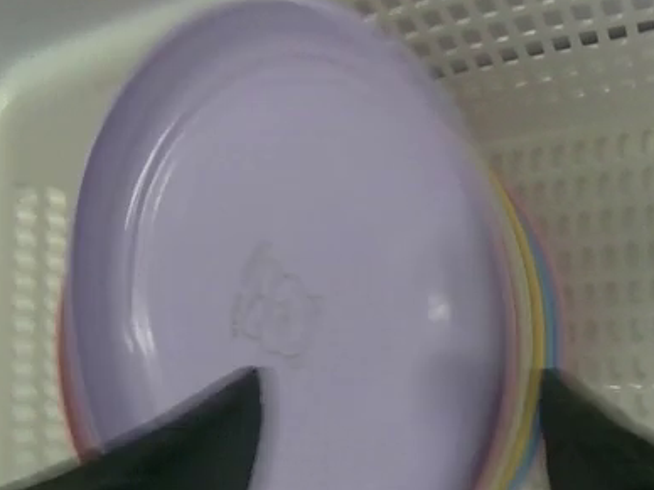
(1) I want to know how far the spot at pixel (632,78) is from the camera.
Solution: 10.3 inches.
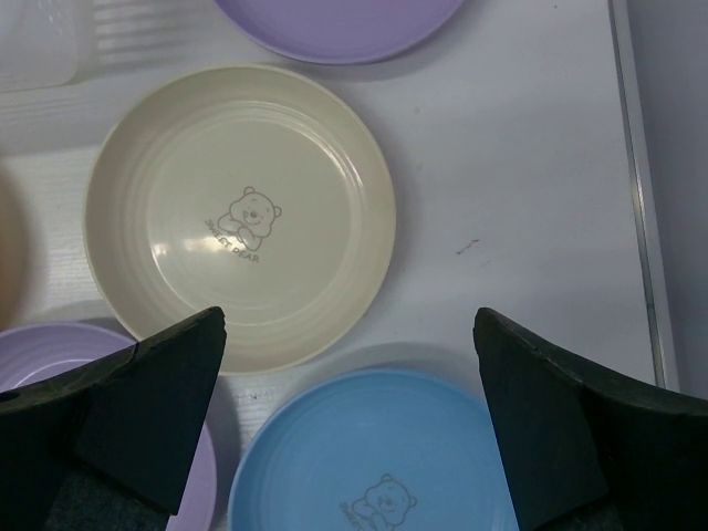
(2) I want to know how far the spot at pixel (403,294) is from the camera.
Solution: 11.8 inches.
